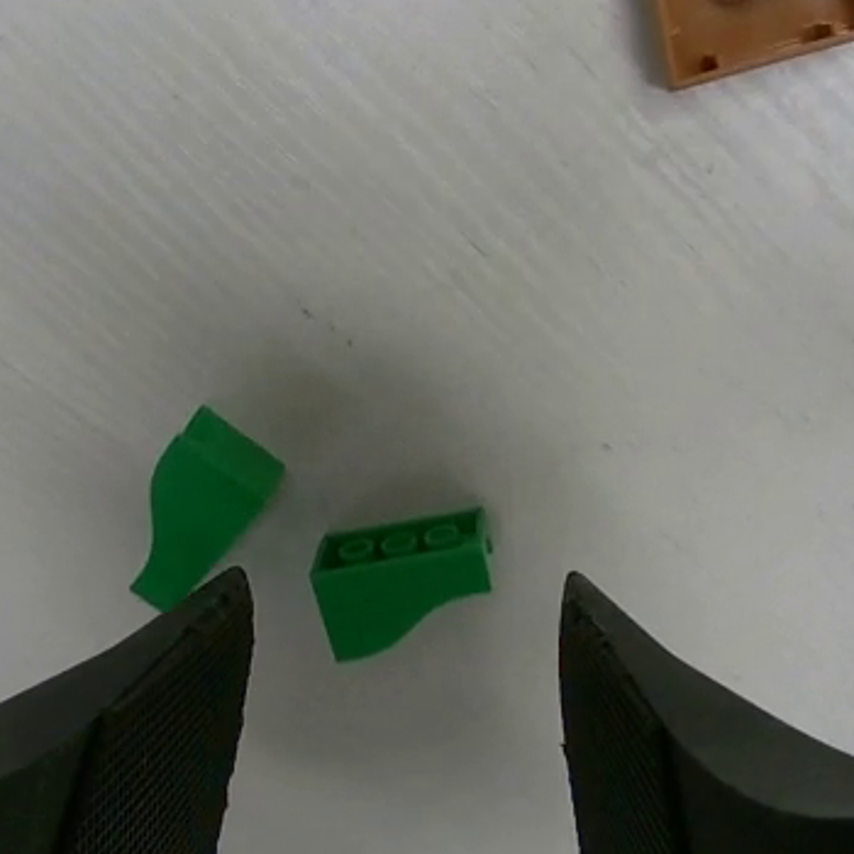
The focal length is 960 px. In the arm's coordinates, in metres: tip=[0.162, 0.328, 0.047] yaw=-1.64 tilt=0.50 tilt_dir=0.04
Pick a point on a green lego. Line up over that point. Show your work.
Green lego: at (379, 579)
Going straight down, the gripper lands at: (415, 531)
Gap right in the image: about -0.006 m
Gap up in the image: about -0.007 m
Image right, in the arm's axes = (cos(yaw), sin(yaw)) = (cos(-1.64), sin(-1.64)) = (-0.069, -0.998)
Image up, in the arm's axes = (-sin(yaw), cos(yaw)) = (0.998, -0.069)
Move = gap right * image right + gap up * image up = -0.006 * (-0.069, -0.998) + (-0.007) * (0.998, -0.069) = (-0.007, 0.006) m
New position = tip + move = (0.162, 0.328) + (-0.007, 0.006) = (0.155, 0.334) m
Length of the move = sqrt((-0.007)^2 + 0.006^2) = 0.009 m
Lined up to begin with (within 0.02 m)? 0.009 < 0.02, so yes
